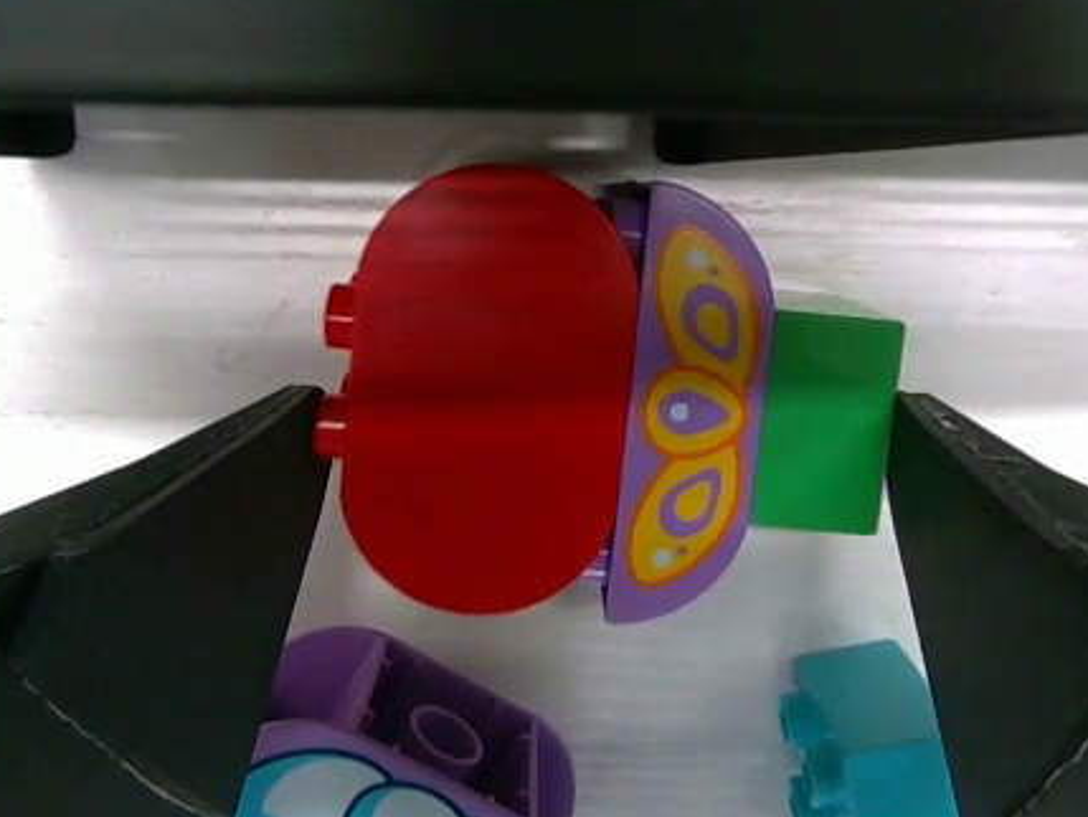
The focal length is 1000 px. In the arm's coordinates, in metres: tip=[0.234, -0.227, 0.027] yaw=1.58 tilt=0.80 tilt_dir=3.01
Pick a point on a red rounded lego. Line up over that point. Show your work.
Red rounded lego: pixel (493, 397)
Going straight down, the gripper lands at: (602, 413)
Error right in the picture: about -0.016 m
Error up in the picture: about 0.005 m
Picture right, in the arm's axes = (cos(yaw), sin(yaw)) = (cos(1.58), sin(1.58)) = (-0.009, 1.000)
Picture up, in the arm's axes = (-sin(yaw), cos(yaw)) = (-1.000, -0.009)
Move = error right * picture right + error up * picture up = -0.016 * (-0.009, 1.000) + 0.005 * (-1.000, -0.009) = (-0.005, -0.016) m
Goal = tip + move = (0.234, -0.227) + (-0.005, -0.016) = (0.229, -0.243) m
Distance to move = sqrt((-0.005)^2 + (-0.016)^2) = 0.017 m
Lined up before moving (within 0.02 m)? 0.017 < 0.02, so yes
